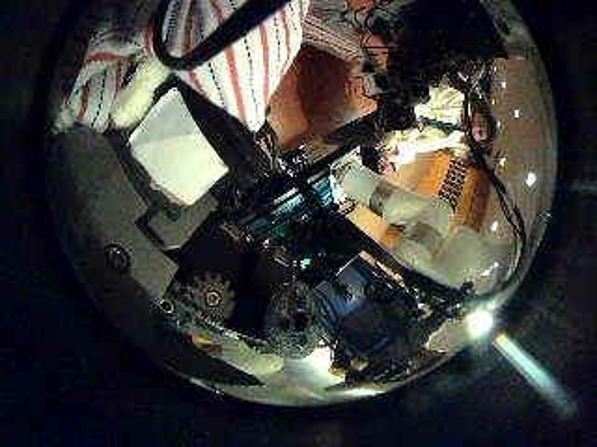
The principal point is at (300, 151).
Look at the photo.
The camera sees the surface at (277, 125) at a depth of 0.22m.
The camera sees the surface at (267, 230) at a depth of 0.34m.
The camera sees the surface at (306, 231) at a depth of 0.42m.
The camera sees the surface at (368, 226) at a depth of 2.52m.
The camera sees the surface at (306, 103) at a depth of 0.24m.
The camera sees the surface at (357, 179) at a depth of 0.37m.
